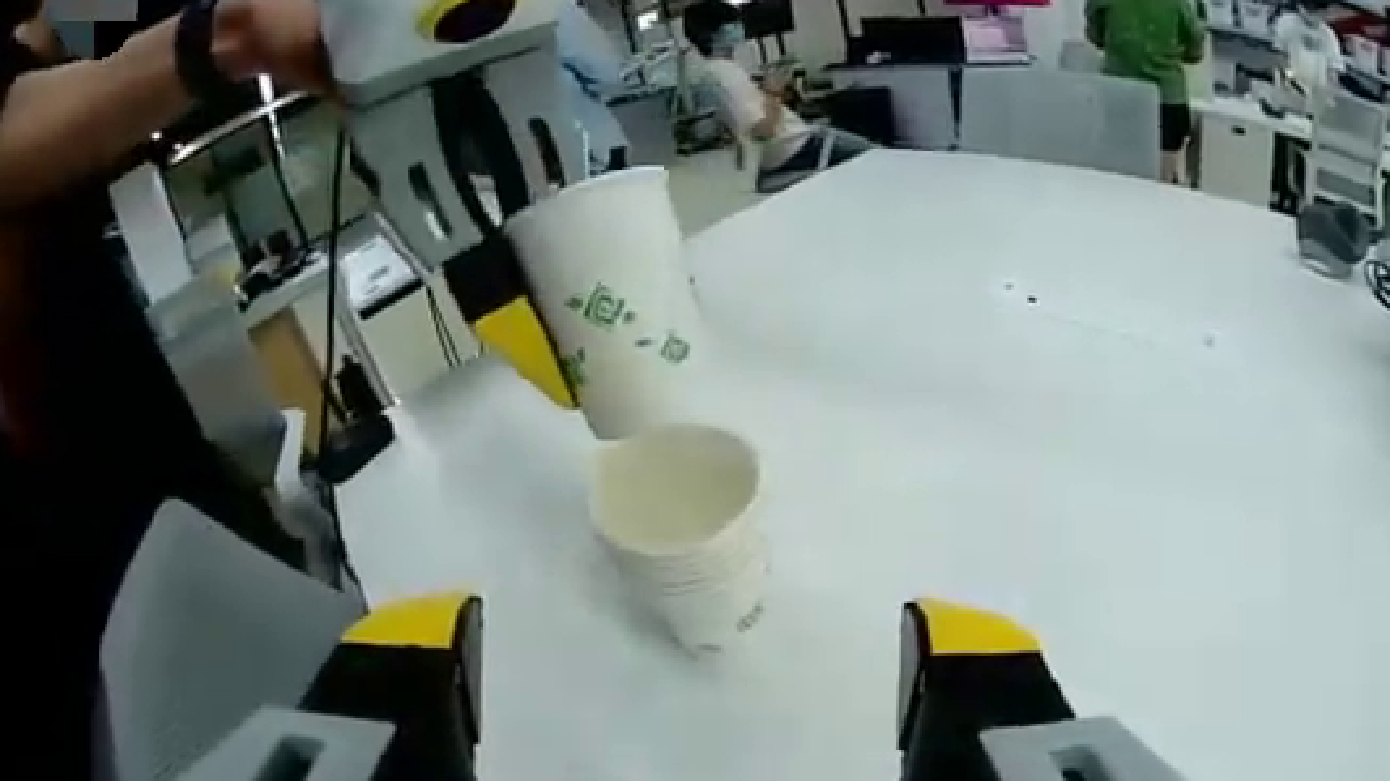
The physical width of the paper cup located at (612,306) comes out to 5.1cm.
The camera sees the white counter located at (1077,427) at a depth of 31.8cm.
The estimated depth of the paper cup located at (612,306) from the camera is 17.7cm.
